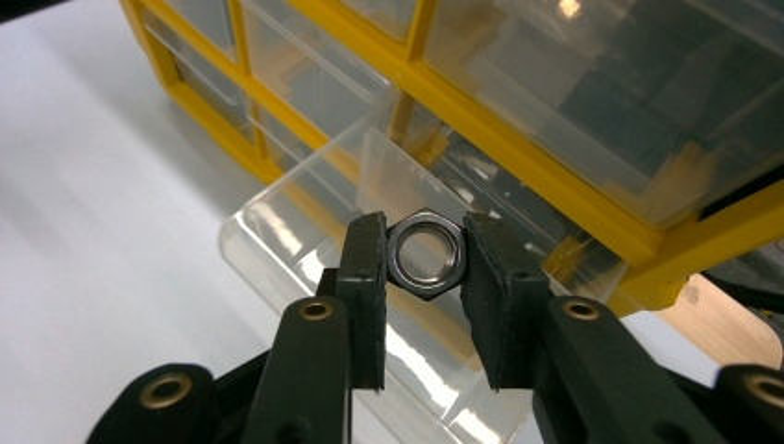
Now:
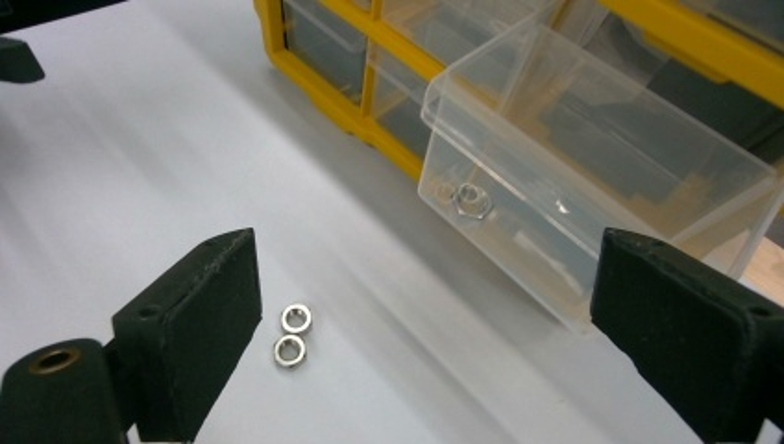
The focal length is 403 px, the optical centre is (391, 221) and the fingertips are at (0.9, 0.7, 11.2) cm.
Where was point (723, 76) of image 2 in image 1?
[549, 202]
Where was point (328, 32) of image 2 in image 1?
[205, 80]
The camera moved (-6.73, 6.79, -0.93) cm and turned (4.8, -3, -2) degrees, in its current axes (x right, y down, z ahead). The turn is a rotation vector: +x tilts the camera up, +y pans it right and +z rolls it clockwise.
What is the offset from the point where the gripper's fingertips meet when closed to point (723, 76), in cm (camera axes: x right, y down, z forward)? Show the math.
Same point in image 1: (549, 202)
Lens distortion: small
With the camera's turn undone = (549, 202) rotated by (-4.8, 3, 2) degrees = (574, 242)
Shift in y = 242 - 76 = 166 px
Pixels from centre = 242 - 221 = 21 px
Depth = (focal length × move down - pixels from centre × move ahead) / shift = (403 × 6.79 - 21 × (-0.93)) / 166 = (2736.37 - (-19.53)) / 166 = 2755.9 / 166 = 16.6 cm
Right of the camera ≈ 13.9 cm
Down from the camera ≈ -6.0 cm
Offset = (right, down, depth) - fingertips = (13.9, -6.0, 16.6) - (0.9, 0.7, 11.2) = (13.0, -6.7, 5.4) cm
Between the fingers? no
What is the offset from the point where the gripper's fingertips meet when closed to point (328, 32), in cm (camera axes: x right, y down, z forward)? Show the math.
Same point in image 1: (205, 80)
Lens distortion: small
With the camera's turn undone = (205, 80) rotated by (-4.8, 3, 2) degrees = (239, 114)
Shift in x = 239 - 328 = -89 px
Pixels from centre = 239 - 391 = -152 px
Depth = (focal length × move right - pixels from centre × move ahead) / shift = (403 × (-6.73) - (-152) × (-0.93)) / (-89) = (-2712.19 - 141.36) / (-89) = -2853.55 / (-89) = 32.1 cm
Right of the camera = (x - centre x) × depth / focal length = (328 - 391) × 32.1 / 403 = -5.0 cm
Down from the camera = (y - centre y) × depth / focal length = (32 - 221) × 32.1 / 403 = -15.1 cm
Offset = (right, down, depth) - fingertips = (-5.0, -15.1, 32.1) - (0.9, 0.7, 11.2) = (-5.9, -15.8, 20.9) cm
Between the fingers? no
